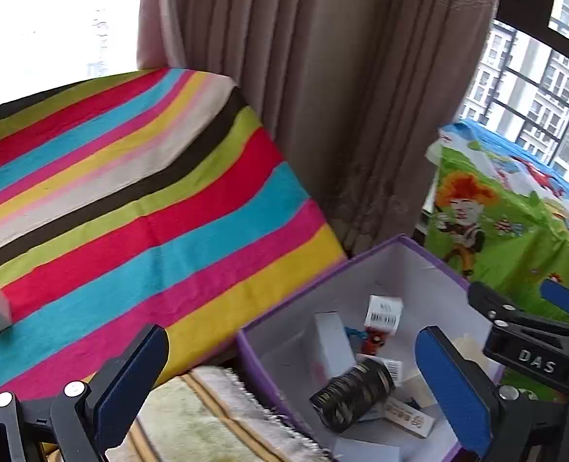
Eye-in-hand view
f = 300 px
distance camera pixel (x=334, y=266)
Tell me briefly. Pixel (x=334, y=266) appears at a camera distance of 14.8 inches.
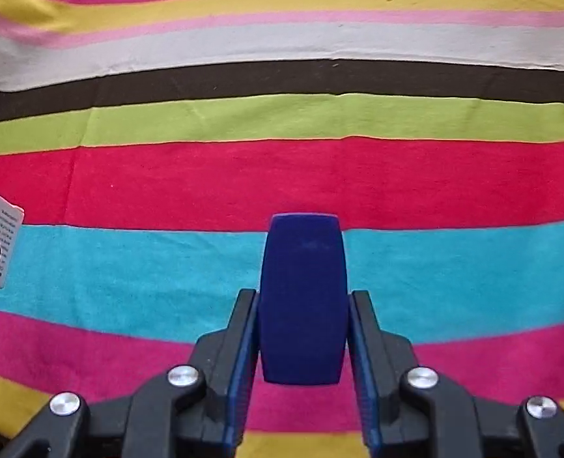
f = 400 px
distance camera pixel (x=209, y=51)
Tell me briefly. Pixel (x=209, y=51) appears at a camera distance of 12.2 inches.
